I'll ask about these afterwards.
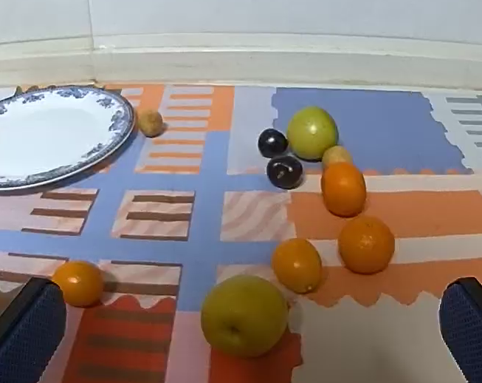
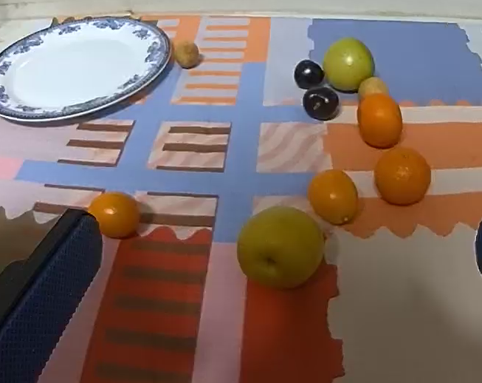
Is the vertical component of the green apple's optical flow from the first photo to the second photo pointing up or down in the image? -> up
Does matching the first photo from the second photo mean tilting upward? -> yes
